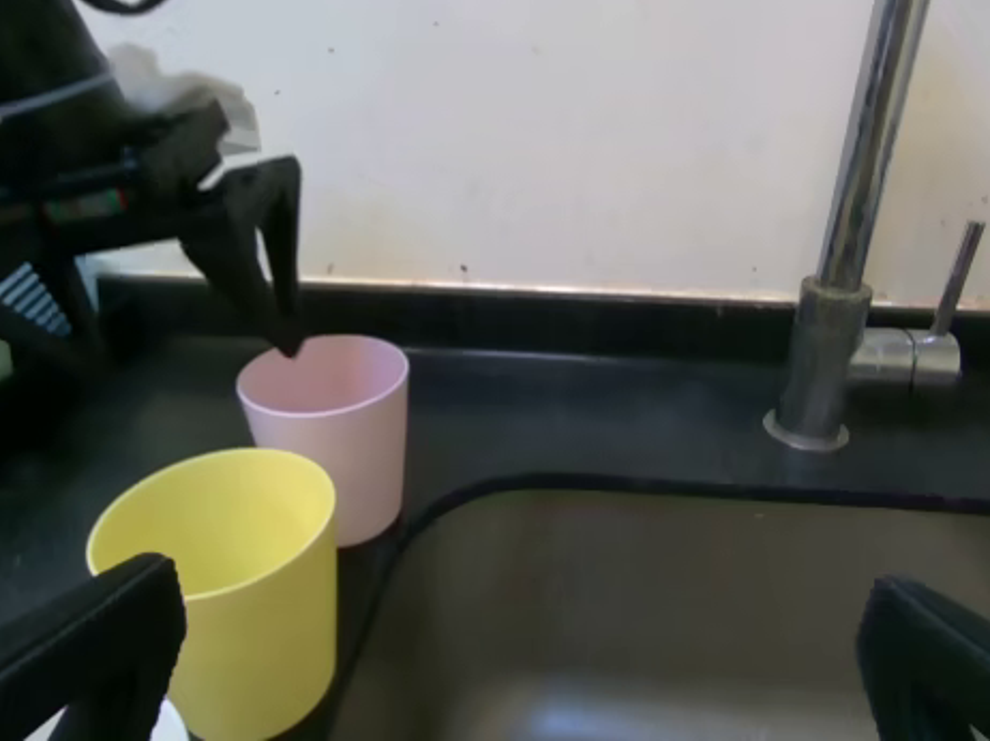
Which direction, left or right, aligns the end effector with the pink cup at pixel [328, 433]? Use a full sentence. Aligning the TCP with the pink cup at pixel [328, 433] requires a shift to the left.
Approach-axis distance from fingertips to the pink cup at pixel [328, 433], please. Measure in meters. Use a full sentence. The fingertips would draw even with the pink cup at pixel [328, 433] after a forward move of 0.17 meters.
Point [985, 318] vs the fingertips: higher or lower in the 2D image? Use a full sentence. In the 2D image, point [985, 318] appears higher than the fingertips.
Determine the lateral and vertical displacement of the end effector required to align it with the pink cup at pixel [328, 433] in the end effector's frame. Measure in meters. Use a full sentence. The alignment correction needed for the pink cup at pixel [328, 433] in the gripper frame is 0.09 meters left and 0.09 meters down.
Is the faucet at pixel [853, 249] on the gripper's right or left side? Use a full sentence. Horizontally, the faucet at pixel [853, 249] is offset from the gripper to the right.
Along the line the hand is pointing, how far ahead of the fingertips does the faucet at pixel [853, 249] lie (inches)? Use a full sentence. In the pointing direction, the distance still to close between the jaws and the faucet at pixel [853, 249] is 11 inches.
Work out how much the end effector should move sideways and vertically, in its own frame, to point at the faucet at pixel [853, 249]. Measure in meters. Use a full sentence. To center the faucet at pixel [853, 249] on the tool axis, the gripper moves 0.17 meters right and 0.05 meters down.
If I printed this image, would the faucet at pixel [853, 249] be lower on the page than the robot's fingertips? No.
